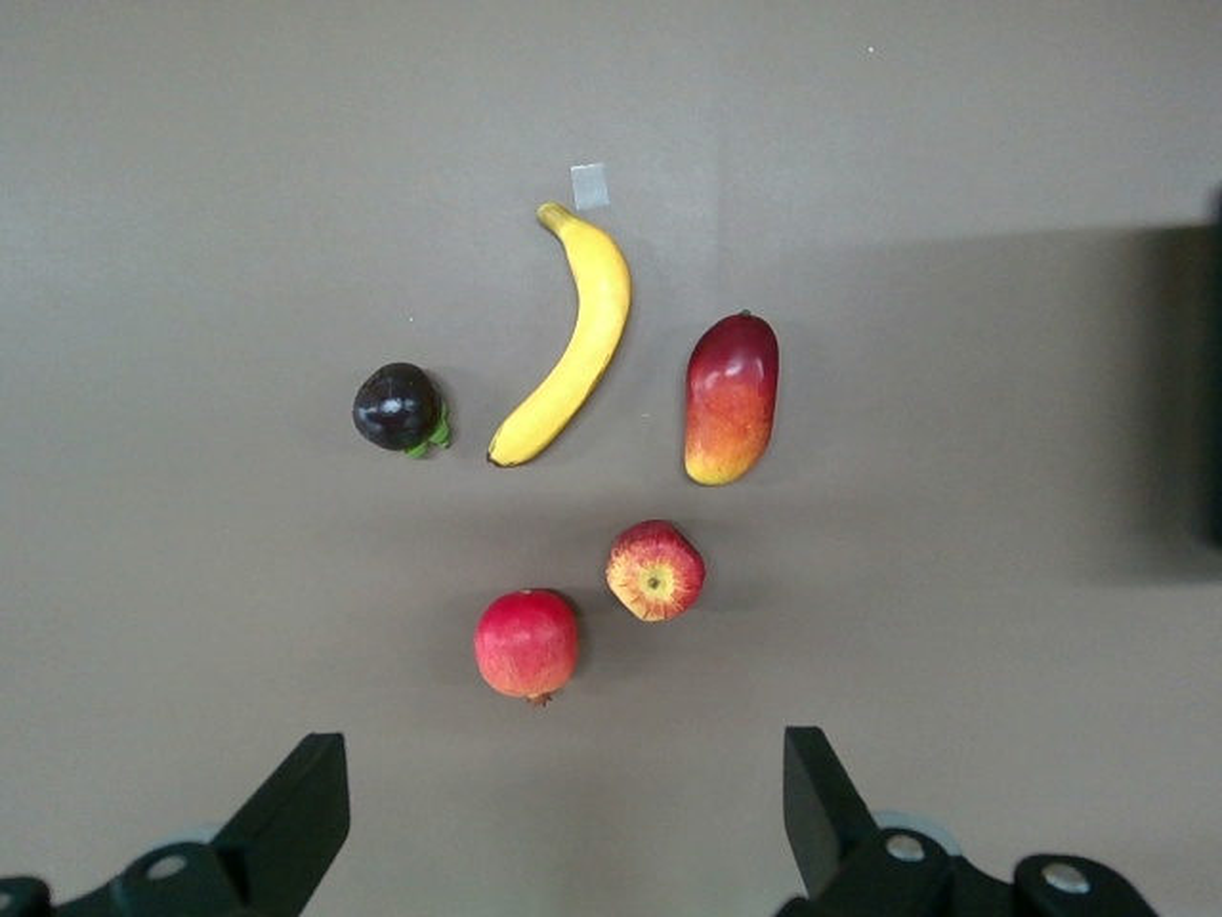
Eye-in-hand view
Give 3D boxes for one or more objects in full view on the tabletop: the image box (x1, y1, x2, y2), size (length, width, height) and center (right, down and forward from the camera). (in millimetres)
1. red pomegranate: [474, 588, 579, 707]; [74, 71, 65]; [-59, 130, 552] mm

